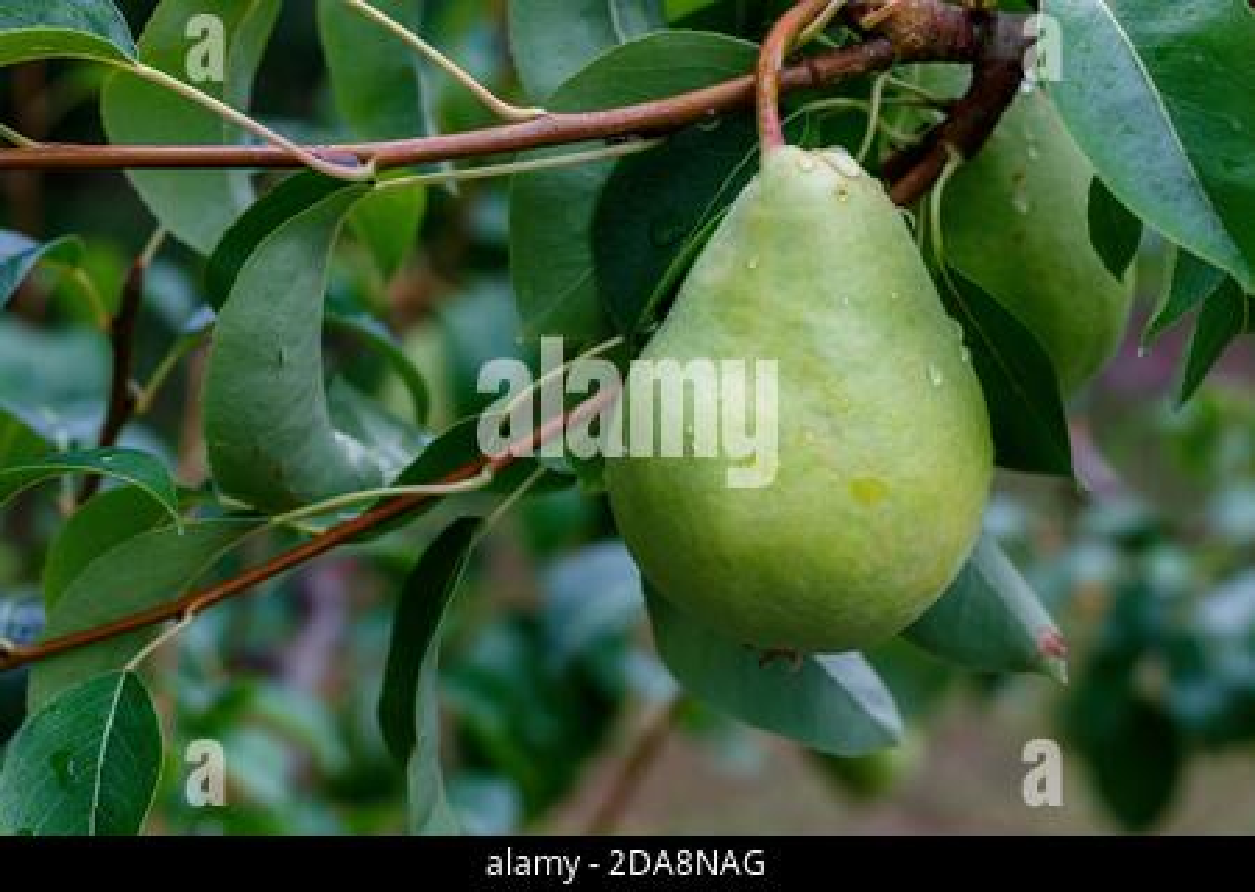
What is the distance between the camera and the background leaf at (581, 188)? Answer in a sentence.
Looking through the camera, the background leaf at (581, 188) is about 57.6 cm away.

Compute the depth of the green leaf at (280, 372) in camera coordinates. Answer in a sentence.
Along the camera's viewing axis, the green leaf at (280, 372) is 55.0 cm out.

From where this photo was taken, how far away is the green pear at (829, 422)? Answer in a sentence.
In this image, the depth of the green pear at (829, 422) is roughly 49.9 cm.

Need depth of the point at (829, 171) from the camera. Answer in a sentence.
The range from the camera to the point at (829, 171) is 52.4 cm.

Estimate the true distance between the background leaf at (581, 188) and the green pear at (829, 422). Answer in a sentence.
The distance from the background leaf at (581, 188) to the green pear at (829, 422) is 10.0 cm.

